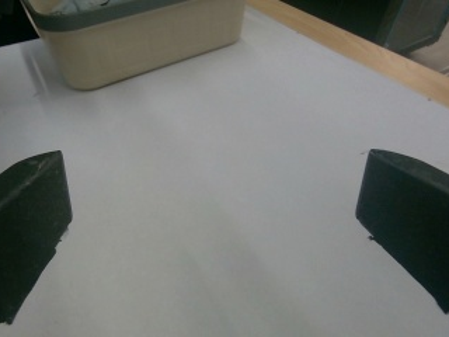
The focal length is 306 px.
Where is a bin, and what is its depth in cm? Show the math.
Location: (139, 42)
Edges: (46, 44), (226, 44)
Size in the image = 226 - 46 = 180 px
Physical size ~ 22.3 cm
Distance = focal length * physical size / size in the image = 306 * 22.3 / 180 = 37.9 cm
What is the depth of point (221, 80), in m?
0.37
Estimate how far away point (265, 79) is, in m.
0.37
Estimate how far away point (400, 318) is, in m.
0.18
